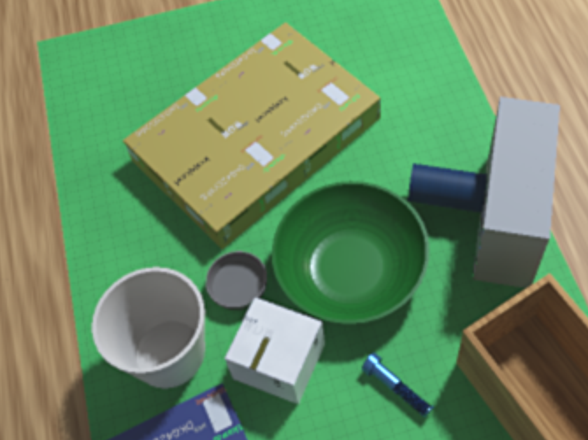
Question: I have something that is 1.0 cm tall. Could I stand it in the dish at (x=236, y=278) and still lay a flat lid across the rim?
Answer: Yes

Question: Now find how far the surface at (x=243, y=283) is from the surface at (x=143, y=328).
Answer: 9.4 cm

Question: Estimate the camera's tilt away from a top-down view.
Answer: 29 degrees

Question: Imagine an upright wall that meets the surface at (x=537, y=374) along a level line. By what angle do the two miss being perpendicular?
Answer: 0 degrees

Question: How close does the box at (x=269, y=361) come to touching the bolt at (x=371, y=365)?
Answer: 3.9 cm

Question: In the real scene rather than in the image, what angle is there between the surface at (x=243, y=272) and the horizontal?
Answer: 1 degree

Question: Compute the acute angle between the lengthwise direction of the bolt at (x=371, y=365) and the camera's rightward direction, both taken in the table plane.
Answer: 44 degrees

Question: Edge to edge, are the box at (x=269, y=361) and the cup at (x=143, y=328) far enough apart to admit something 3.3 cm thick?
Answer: No

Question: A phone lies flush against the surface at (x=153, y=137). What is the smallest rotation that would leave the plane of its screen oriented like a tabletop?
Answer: 0 degrees

